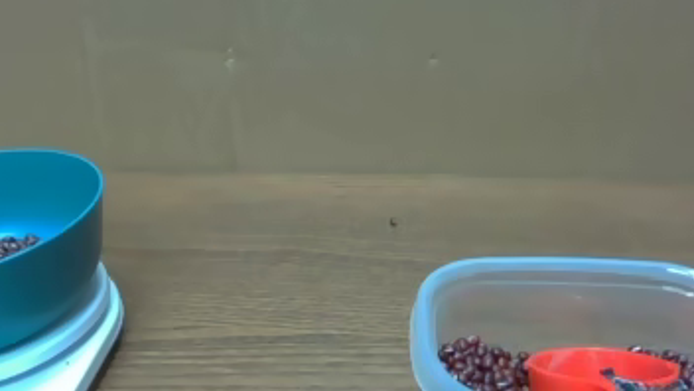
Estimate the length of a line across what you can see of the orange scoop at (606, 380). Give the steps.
True span ≈ 6.2 cm
Edges: (529, 380), (677, 380)
Apparent span = 677 - 529 = 148 px
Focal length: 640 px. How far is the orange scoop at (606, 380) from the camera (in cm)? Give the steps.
Distance = focal length · true span / apparent span = 640 · 6.2 / 148 = 26.8 cm
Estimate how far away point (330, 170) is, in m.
0.635
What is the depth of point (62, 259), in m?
0.338
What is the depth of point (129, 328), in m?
0.422
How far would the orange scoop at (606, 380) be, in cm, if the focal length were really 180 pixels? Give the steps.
Distance = focal length · true span / apparent span = 180 · 6.2 / 148 = 7.5 cm
